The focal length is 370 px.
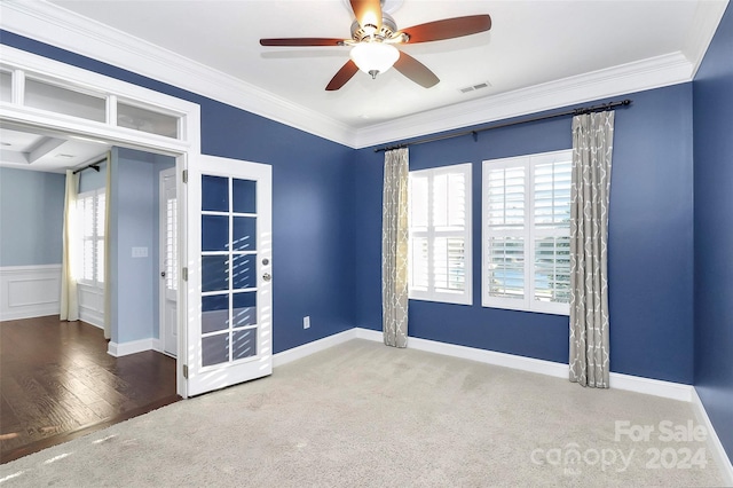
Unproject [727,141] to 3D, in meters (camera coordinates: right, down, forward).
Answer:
(2.06, -0.59, 2.10)

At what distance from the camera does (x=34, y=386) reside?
135 inches

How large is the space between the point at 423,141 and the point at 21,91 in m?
3.55

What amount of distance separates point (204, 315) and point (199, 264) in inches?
18.4

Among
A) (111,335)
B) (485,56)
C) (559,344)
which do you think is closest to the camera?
(485,56)

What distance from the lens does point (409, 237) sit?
4.61 m

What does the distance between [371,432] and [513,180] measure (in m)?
2.79

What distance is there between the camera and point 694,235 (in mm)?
2959

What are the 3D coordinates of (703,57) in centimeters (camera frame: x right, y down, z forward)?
(245, -135, 266)

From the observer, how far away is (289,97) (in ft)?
12.7

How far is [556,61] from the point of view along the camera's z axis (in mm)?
3115

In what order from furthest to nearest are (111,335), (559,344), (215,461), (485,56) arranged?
(111,335) > (559,344) > (485,56) > (215,461)

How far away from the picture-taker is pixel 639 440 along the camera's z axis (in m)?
2.46

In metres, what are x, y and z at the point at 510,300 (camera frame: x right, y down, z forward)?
(1.51, 0.60, 3.87)

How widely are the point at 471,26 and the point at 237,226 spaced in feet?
8.51

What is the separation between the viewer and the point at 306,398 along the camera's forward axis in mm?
3141

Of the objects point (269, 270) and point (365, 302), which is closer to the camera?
point (269, 270)

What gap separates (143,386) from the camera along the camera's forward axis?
11.3ft

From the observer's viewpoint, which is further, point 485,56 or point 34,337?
point 34,337

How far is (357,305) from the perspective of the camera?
510cm

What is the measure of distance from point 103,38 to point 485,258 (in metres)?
3.81

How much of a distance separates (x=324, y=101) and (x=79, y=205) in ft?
17.1
